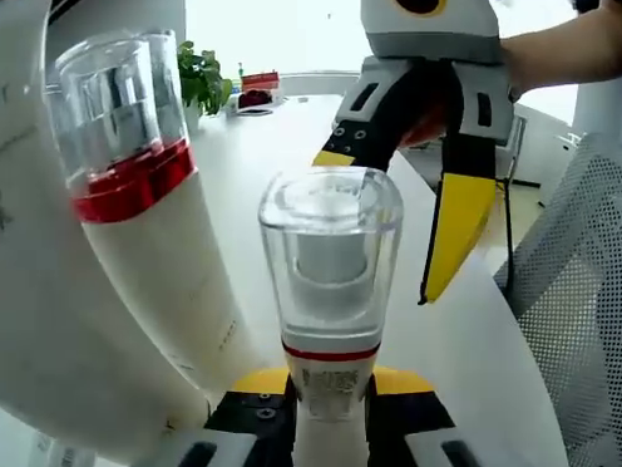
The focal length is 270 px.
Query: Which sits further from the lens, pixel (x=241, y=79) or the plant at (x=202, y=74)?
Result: Out of the plant at (x=202, y=74) and pixel (x=241, y=79), the one further from the camera is pixel (x=241, y=79).
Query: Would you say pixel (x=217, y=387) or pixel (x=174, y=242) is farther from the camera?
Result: Looking at pixel (x=217, y=387) and pixel (x=174, y=242), the one further back is pixel (x=217, y=387).
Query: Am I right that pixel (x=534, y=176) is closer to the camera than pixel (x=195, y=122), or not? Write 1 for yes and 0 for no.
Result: 0
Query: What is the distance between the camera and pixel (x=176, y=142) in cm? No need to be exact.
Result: The camera is separated from pixel (x=176, y=142) by 7 cm.
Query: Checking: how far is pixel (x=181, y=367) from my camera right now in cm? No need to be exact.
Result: The estimated depth of pixel (x=181, y=367) from the camera is 9 cm.
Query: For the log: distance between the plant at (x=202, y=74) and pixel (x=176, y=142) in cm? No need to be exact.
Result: The plant at (x=202, y=74) and pixel (x=176, y=142) are 79 cm apart.
